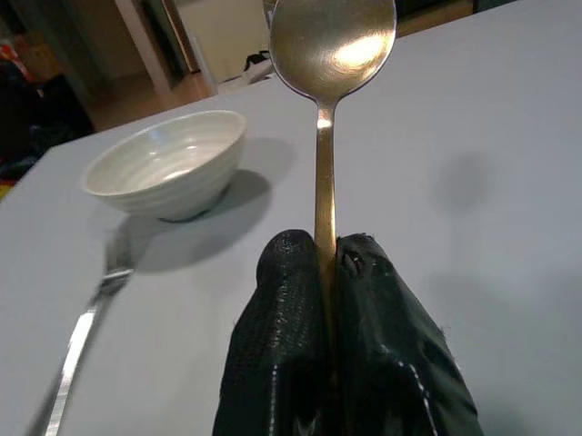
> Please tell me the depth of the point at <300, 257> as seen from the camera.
8.0 cm
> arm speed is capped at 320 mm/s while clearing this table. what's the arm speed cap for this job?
the arm speed is capped at 320 mm/s.
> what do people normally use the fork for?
picking up and eating food
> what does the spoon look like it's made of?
shiny gold-toned metal
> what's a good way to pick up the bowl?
pinch it gently by the rim and lift it slowly so it doesn't slip or chip.
